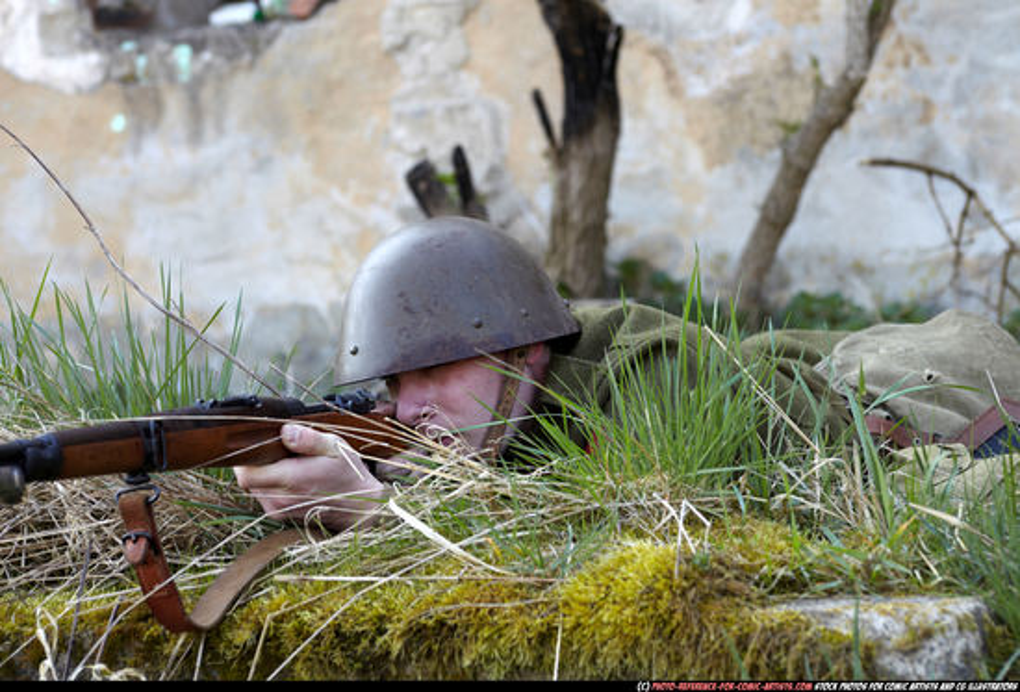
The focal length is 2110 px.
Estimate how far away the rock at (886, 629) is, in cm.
287.5
